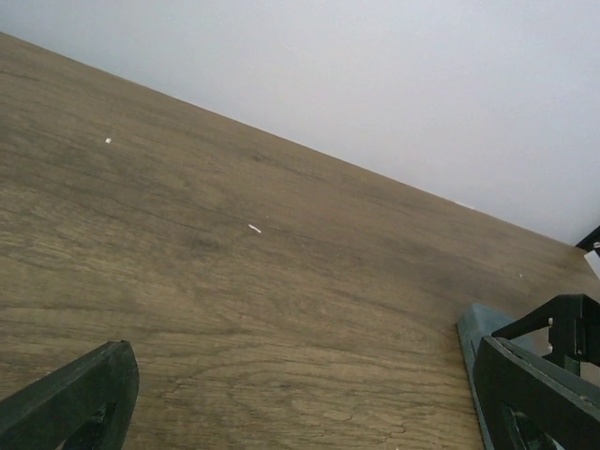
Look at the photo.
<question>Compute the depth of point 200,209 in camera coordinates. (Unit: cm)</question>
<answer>It's roughly 36.6cm from the lens.</answer>
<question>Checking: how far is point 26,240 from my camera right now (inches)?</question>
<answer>The camera is 10.3in from point 26,240.</answer>
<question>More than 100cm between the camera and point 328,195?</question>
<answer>No.</answer>
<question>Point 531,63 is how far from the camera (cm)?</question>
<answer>It's roughly 54.9cm from the lens.</answer>
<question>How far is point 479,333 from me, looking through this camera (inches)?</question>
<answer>Looks like 13.9in.</answer>
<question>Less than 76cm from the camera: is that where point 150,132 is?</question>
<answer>Yes.</answer>
